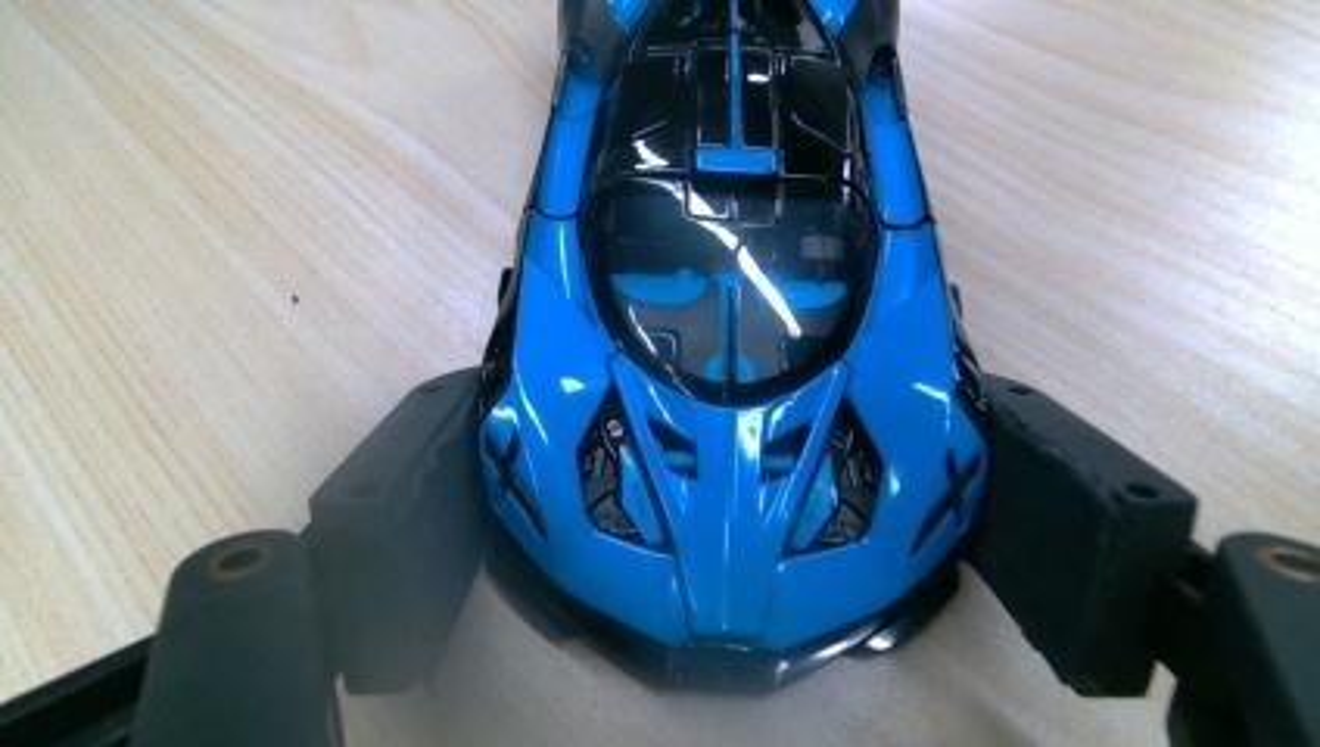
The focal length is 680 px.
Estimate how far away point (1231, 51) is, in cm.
16.2
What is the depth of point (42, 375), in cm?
11.7
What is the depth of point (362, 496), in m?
0.06
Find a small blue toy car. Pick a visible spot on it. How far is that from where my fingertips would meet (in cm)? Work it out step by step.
Where the fingertips would meet: pixel (712, 411), depth ~ 11.2 cm
Small blue toy car: pixel (736, 459), depth ~ 7.5 cm
Forward = object depth - fingertip depth = 7.5 - 11.2 = -3.7 cm
Right of the fingertips ~ 0.0 cm
Down from the fingertips ~ 0.3 cm
Total distance = sqrt(forward**2 + right**2 + down**2) = sqrt((-3.7)**2 + 0.0**2 + 0.3**2) = 3.7 cm
